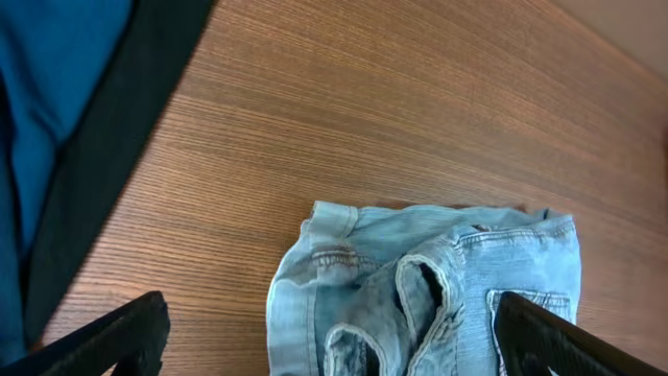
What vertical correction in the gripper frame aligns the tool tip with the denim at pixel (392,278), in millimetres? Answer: Down by 63 mm.
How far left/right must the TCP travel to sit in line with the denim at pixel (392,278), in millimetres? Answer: Right by 35 mm.
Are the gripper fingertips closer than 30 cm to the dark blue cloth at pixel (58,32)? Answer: Yes.
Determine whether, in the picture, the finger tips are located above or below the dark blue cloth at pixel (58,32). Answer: Below.
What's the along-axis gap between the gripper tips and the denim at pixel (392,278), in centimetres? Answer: Around 8.6 cm.
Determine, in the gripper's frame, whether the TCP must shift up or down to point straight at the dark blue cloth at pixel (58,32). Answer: Up.
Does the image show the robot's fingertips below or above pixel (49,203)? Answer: Below.
